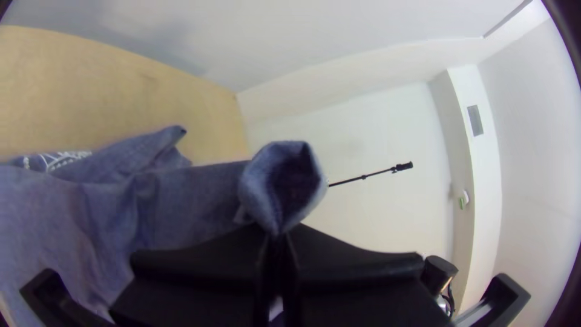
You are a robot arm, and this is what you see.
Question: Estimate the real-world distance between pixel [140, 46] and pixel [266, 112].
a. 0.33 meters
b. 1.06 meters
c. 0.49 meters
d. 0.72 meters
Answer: b.

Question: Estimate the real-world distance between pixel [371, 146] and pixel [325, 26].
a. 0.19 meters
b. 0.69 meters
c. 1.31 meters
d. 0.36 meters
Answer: c.

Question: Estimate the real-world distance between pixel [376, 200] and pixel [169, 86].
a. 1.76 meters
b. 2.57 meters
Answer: a.

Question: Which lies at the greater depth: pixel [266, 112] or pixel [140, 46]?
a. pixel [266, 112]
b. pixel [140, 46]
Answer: a.

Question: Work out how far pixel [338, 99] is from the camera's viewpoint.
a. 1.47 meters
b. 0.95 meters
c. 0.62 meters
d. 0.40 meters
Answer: a.

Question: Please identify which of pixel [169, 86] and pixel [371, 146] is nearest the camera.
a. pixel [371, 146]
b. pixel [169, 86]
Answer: b.

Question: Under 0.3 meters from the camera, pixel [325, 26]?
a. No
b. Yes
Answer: a.

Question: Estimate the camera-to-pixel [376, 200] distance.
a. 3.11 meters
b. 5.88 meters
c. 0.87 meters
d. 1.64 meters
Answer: d.

